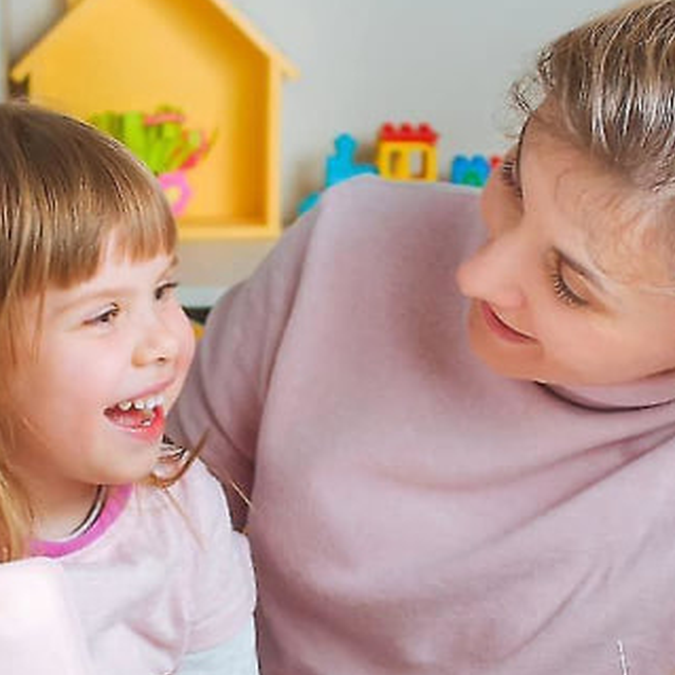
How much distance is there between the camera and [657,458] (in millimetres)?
1289

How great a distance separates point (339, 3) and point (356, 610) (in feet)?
4.12

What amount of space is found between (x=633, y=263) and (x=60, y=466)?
14.7 inches

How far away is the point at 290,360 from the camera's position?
136cm

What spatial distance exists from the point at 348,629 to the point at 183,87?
45.2 inches

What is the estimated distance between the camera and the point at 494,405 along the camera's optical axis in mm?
1315

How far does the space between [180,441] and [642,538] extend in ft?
1.13

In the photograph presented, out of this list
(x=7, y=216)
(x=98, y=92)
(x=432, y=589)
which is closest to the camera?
(x=7, y=216)

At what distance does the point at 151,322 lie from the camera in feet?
3.76

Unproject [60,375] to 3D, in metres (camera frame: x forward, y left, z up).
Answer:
(1.12, 0.17, -0.02)

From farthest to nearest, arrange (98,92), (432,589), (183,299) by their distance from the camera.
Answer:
(98,92), (183,299), (432,589)

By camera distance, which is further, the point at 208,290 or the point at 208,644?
the point at 208,290

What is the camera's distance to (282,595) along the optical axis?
1.38 metres

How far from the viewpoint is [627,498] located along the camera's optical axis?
130 centimetres

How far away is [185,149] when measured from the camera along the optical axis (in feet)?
7.58

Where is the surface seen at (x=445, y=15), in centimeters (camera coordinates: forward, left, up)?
(247, -14, 42)

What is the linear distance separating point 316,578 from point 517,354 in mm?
274

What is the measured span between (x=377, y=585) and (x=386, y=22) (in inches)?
49.5

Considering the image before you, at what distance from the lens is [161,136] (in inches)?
89.8

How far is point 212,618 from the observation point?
4.05 feet

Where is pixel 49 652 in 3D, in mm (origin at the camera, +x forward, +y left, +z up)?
(889, 137, -150)

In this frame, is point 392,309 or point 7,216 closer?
point 7,216

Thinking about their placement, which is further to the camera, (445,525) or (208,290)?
(208,290)
